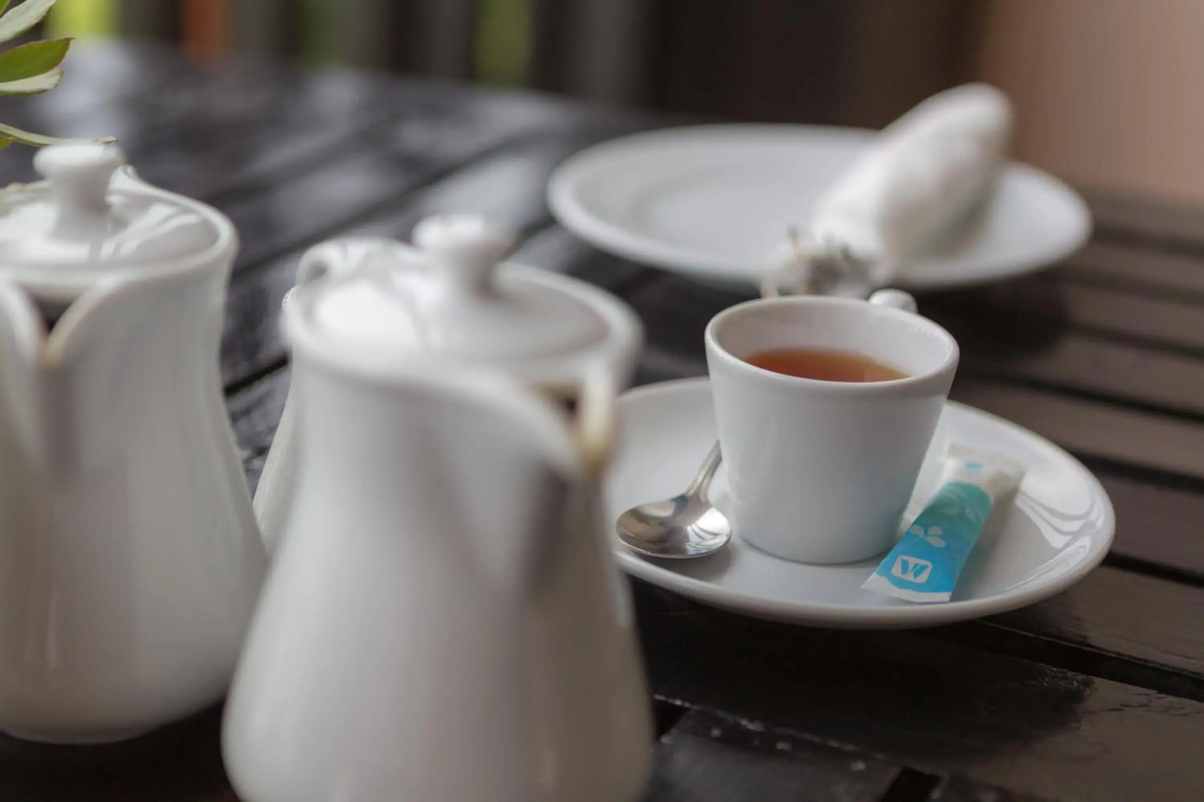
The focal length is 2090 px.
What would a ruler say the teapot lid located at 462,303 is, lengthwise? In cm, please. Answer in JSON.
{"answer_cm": 7.4}
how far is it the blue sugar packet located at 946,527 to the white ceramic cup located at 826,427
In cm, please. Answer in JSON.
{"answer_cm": 4.8}
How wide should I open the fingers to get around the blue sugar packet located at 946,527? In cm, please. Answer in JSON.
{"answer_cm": 1.9}
